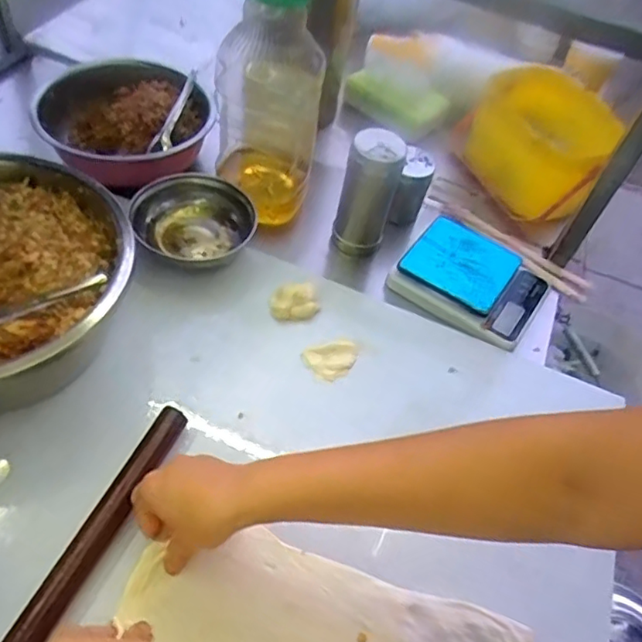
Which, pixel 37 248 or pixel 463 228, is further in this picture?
pixel 463 228

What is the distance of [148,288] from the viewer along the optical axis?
2.209ft

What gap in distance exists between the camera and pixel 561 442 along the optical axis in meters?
0.341

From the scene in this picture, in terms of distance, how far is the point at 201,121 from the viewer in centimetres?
81.2

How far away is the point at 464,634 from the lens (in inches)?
18.42

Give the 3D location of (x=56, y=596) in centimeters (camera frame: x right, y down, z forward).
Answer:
(-19.7, 20.6, 43.9)

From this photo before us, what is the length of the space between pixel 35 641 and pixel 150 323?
34.8 cm

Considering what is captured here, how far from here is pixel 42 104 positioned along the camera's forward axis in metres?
0.736

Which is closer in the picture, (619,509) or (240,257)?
(619,509)

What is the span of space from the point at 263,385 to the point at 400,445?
33.1 centimetres

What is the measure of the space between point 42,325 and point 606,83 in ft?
3.310

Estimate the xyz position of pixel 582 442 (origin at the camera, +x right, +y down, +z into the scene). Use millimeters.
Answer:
(148, 69, 335)

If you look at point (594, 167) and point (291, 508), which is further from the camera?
point (594, 167)

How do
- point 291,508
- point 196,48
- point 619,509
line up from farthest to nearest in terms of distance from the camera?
1. point 196,48
2. point 291,508
3. point 619,509

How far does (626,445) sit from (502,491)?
0.080 metres

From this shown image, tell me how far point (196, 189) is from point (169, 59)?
1.831 feet

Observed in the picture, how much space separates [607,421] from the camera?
34.0 centimetres

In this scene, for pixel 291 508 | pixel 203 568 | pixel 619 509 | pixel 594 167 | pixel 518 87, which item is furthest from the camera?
pixel 518 87

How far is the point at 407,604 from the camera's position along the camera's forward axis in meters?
0.481

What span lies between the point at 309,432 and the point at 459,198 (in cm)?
37.7

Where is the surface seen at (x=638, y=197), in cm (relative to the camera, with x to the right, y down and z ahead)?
(119.3, -46.4, 221.7)

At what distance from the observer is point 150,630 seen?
44.1 centimetres

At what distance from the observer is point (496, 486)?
365mm
